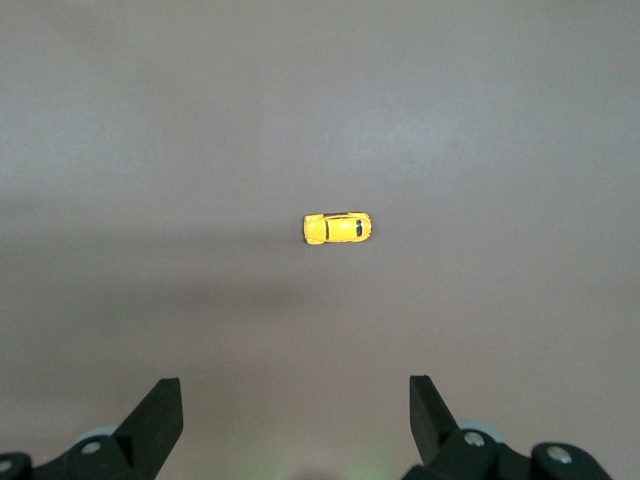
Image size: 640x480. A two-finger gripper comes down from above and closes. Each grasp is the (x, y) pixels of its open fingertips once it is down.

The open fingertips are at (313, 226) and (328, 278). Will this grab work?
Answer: No

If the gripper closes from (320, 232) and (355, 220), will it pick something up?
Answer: No

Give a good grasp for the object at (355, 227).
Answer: [[337, 208], [338, 245]]

